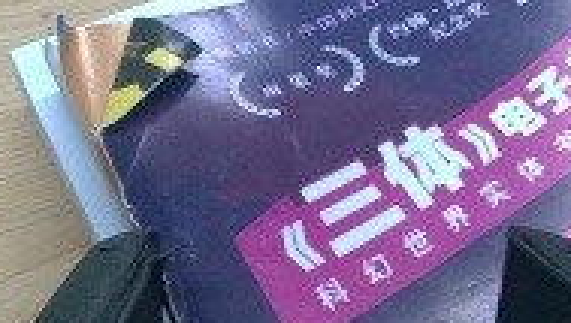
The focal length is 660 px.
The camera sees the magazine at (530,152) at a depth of 4.5 inches.
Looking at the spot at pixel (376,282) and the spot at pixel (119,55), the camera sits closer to the spot at pixel (376,282).
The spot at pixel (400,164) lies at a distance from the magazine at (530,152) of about 0.9 inches.
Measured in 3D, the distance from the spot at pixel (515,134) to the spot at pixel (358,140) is 1.1 inches.
